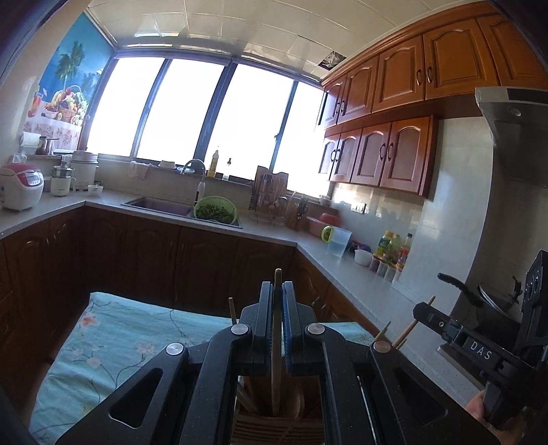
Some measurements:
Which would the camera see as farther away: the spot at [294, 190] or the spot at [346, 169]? The spot at [294, 190] is further.
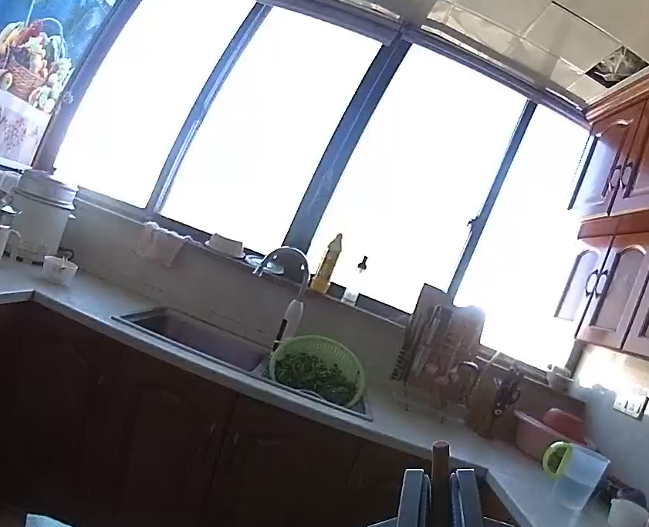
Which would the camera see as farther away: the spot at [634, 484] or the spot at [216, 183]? The spot at [216, 183] is further.
